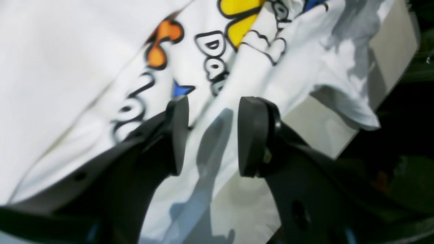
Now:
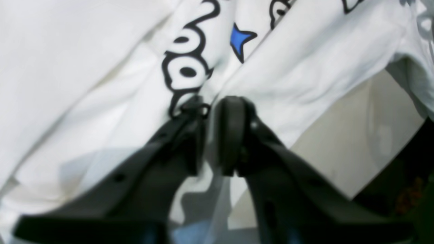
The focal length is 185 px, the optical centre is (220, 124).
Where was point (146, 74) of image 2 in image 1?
[104, 136]
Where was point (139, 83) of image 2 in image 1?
[98, 145]
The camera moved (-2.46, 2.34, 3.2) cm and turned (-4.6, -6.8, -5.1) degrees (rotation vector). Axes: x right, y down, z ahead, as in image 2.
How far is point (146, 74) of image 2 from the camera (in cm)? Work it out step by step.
Same point in image 1: (104, 136)
Lens distortion: small
Without the rotation = (104, 136) rotated by (4.6, 6.8, 5.1) degrees = (133, 112)
Disparity in y = 112 − 74 = 38 px
Pixels from centre = 112 − 124 = -12 px
Depth = (focal length × move down − pixels from centre × move ahead) / disparity = (185 × 2.34 − (-12) × 3.2) / 38 = (432.9 − (-38.4)) / 38 = 471.3 / 38 = 12.4 cm
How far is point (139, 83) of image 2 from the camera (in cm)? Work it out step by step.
Same point in image 1: (98, 145)
Lens distortion: small
Without the rotation = (98, 145) rotated by (4.6, 6.8, 5.1) degrees = (127, 120)
Disparity in y = 120 − 83 = 37 px
Pixels from centre = 120 − 124 = -4 px
Depth = (focal length × move down − pixels from centre × move ahead) / disparity = (185 × 2.34 − (-4) × 3.2) / 37 = (432.9 − (-12.8)) / 37 = 445.7 / 37 = 12.0 cm
